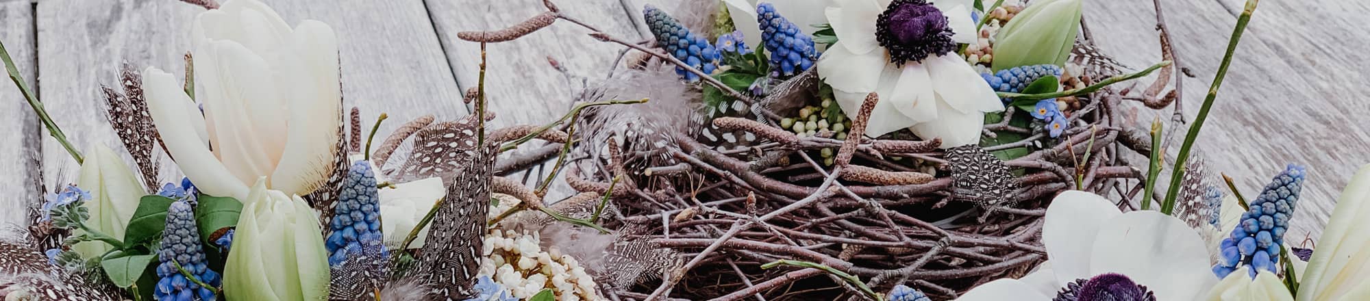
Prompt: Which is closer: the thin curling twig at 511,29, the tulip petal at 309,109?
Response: The tulip petal

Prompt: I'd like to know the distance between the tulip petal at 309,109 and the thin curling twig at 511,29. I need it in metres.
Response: 0.201 m

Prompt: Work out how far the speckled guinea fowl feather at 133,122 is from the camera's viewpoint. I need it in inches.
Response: 17.2 in

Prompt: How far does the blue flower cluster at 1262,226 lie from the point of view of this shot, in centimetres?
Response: 38.6 cm

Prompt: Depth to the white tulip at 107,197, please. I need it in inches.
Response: 16.8 in

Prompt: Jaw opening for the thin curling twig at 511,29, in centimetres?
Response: 0.5 cm

